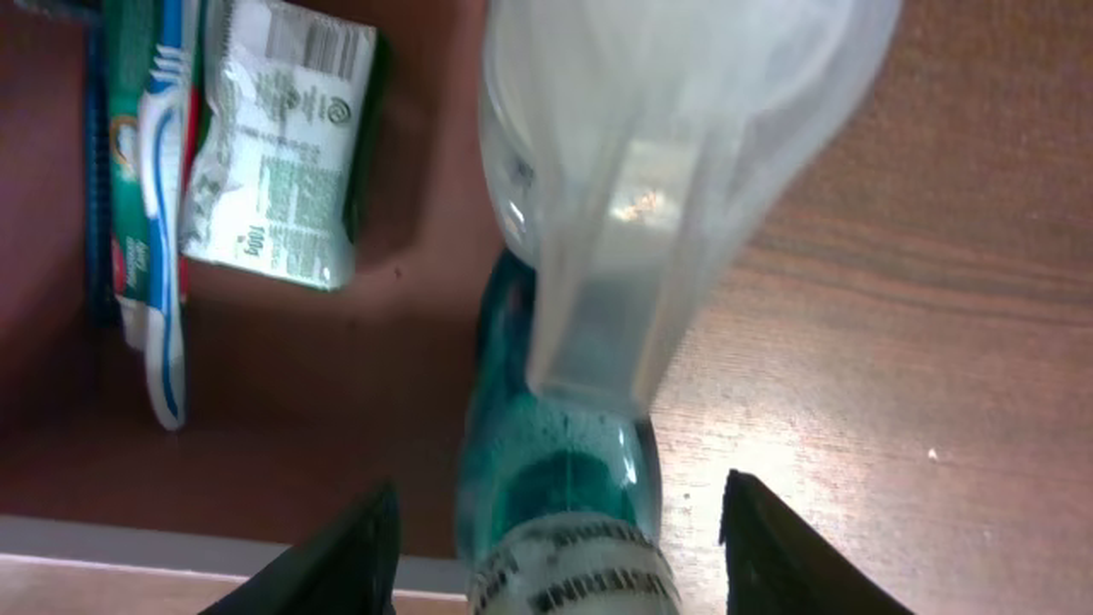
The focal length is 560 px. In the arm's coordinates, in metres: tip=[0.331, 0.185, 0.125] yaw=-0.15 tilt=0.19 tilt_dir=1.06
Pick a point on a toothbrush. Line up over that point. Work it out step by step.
Toothbrush: at (164, 101)
Going straight down, the gripper lands at: (521, 312)
Offset right in the image ≈ -0.107 m
Offset up in the image ≈ 0.076 m
Image right, in the arm's axes = (cos(yaw), sin(yaw)) = (cos(-0.15), sin(-0.15)) = (0.989, -0.149)
Image up, in the arm's axes = (-sin(yaw), cos(yaw)) = (0.149, 0.989)
Move = offset right × image right + offset up × image up = -0.107 × (0.989, -0.149) + 0.076 × (0.149, 0.989) = (-0.094, 0.091) m
New position = tip + move = (0.331, 0.185) + (-0.094, 0.091) = (0.237, 0.276) m
Distance to move = √((-0.094)² + 0.091²) = 0.131 m
Lined up before moving (within 0.02 m)? 0.131 ≥ 0.02, so no
